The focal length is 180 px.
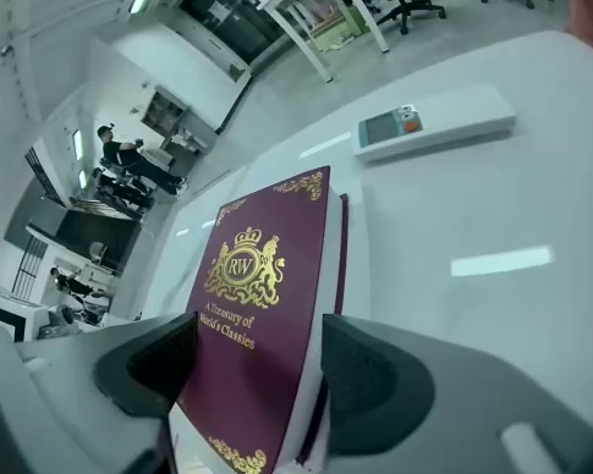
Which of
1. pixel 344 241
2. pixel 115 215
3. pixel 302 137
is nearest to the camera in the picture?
pixel 344 241

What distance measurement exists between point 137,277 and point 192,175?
188.0cm

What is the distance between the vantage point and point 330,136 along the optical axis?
22.5 cm

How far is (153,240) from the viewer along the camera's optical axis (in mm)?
2391

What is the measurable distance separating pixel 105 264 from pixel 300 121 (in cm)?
476.8

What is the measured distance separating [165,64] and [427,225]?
3774mm

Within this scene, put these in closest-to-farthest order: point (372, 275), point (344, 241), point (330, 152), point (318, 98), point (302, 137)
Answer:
point (372, 275)
point (344, 241)
point (330, 152)
point (302, 137)
point (318, 98)

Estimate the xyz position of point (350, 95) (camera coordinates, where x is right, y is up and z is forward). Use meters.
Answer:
(0.372, 0.869, 0.988)

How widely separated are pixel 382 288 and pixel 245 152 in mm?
1776

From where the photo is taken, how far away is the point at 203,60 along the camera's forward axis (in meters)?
2.332

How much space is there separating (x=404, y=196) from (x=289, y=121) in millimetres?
1477

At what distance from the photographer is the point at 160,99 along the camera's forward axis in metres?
1.919

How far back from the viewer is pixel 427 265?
0.115 metres

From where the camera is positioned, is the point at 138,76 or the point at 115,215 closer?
the point at 138,76

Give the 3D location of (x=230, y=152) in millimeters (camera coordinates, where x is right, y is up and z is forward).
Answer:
(-730, 974, 1888)

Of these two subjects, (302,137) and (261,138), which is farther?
(261,138)

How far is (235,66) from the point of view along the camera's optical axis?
10.584ft

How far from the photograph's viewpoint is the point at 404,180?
0.477ft

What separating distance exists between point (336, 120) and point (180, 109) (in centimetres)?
317.9

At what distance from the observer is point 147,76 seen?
1.579 m

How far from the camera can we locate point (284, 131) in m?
1.295

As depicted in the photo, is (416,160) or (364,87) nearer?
(416,160)

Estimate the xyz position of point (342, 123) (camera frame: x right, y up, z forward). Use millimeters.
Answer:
(65, 146, 220)
